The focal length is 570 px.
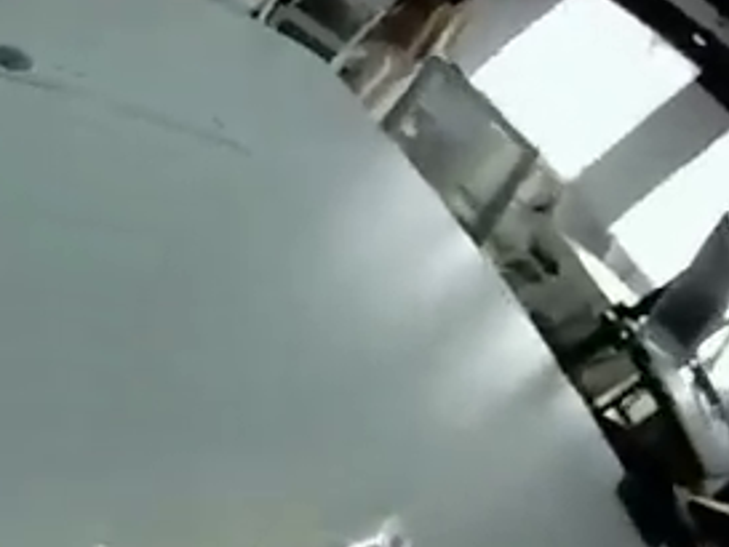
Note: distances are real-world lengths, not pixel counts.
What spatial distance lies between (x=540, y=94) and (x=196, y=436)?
4.894 m

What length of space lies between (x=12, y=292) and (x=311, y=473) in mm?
168

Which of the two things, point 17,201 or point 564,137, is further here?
point 564,137

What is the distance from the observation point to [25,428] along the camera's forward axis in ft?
0.574

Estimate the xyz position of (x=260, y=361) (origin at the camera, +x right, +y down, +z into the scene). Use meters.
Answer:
(-0.057, 0.047, 0.301)

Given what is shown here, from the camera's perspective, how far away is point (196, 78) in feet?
1.720

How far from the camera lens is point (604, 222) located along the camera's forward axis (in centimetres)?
408.1

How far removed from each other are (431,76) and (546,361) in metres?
0.851

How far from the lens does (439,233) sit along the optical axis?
739mm

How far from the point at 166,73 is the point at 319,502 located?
416mm

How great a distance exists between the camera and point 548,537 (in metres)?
0.387

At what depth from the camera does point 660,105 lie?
3981mm

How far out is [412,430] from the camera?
359 mm

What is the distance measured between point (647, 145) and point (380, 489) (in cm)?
446.0

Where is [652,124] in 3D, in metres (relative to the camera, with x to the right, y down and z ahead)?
(2.233, -1.301, 3.999)

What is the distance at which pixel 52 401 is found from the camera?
192 mm

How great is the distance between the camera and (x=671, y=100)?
154.75 inches

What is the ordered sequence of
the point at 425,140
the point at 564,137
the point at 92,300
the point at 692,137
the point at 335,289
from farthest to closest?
1. the point at 564,137
2. the point at 692,137
3. the point at 425,140
4. the point at 335,289
5. the point at 92,300

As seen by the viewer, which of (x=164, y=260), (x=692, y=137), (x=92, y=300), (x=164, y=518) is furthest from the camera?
(x=692, y=137)

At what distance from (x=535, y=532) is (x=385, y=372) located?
16.9 centimetres

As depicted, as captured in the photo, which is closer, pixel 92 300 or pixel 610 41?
pixel 92 300

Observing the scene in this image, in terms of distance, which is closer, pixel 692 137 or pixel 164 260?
pixel 164 260

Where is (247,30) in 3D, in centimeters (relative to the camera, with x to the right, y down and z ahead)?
(-18.5, -39.3, 82.9)
